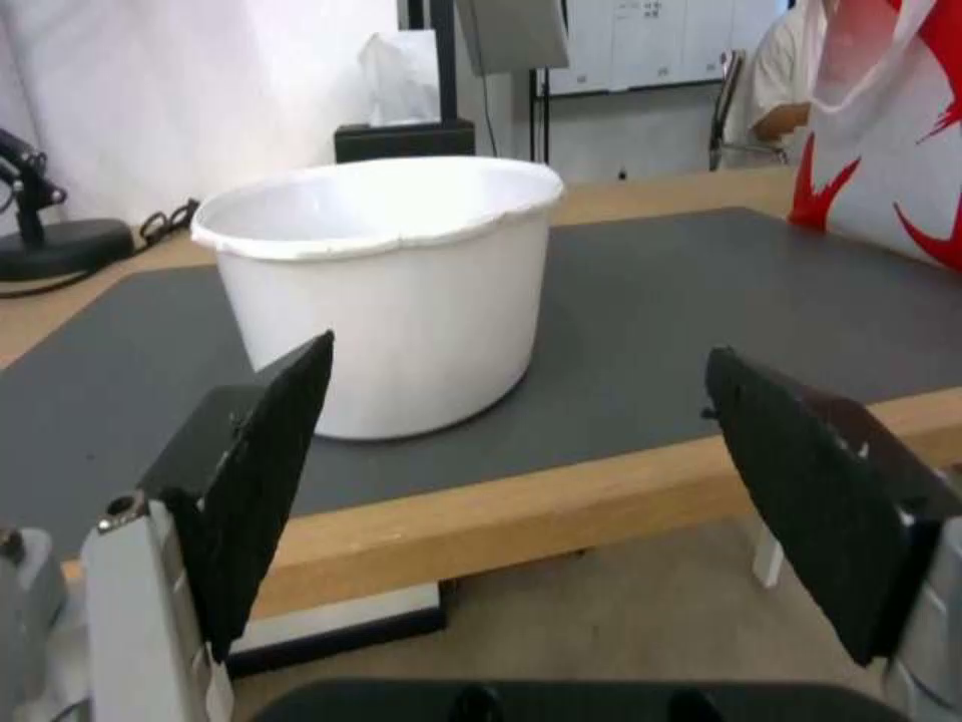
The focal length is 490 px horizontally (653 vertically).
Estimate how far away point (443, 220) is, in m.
0.417
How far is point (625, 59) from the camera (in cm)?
288.6
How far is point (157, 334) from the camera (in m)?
0.413
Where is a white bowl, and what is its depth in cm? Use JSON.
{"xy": [386, 291], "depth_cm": 23.9}
